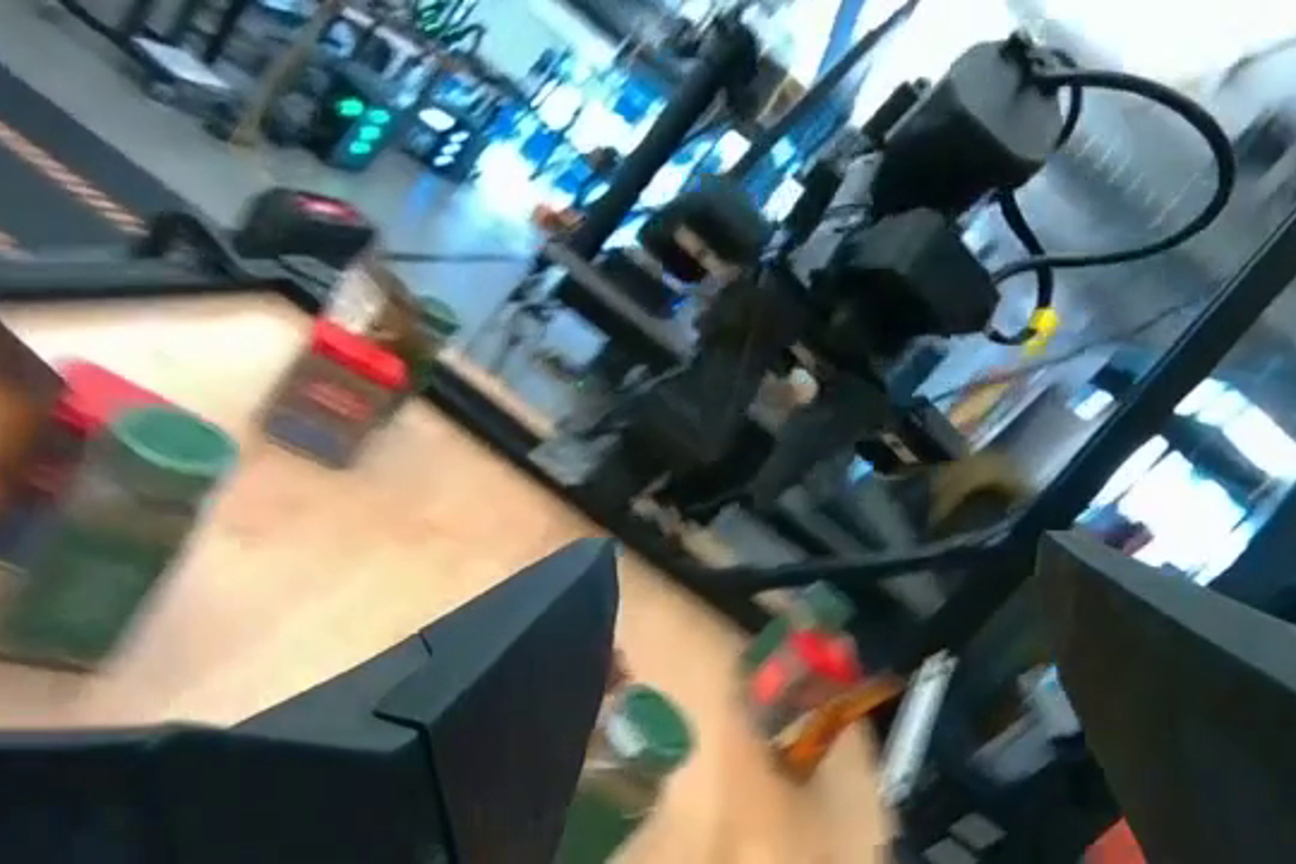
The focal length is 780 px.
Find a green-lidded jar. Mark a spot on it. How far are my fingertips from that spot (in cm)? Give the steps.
Where the fingertips would meet: at (817, 576), depth ≈ 11.0 cm
Green-lidded jar: at (159, 457), depth ≈ 28.1 cm
Ahead = object depth - fingertip depth = 28.1 - 11.0 = 17.1 cm
Right of the fingertips ≈ -22.4 cm
Down from the fingertips ≈ -1.3 cm
Straight-line distance = √(ahead² + right² + down²) = √(17.1² + (-22.4)² + (-1.3)²) = 28.2 cm
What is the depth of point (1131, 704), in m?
0.083
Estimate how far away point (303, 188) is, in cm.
393.5
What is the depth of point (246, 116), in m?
4.095
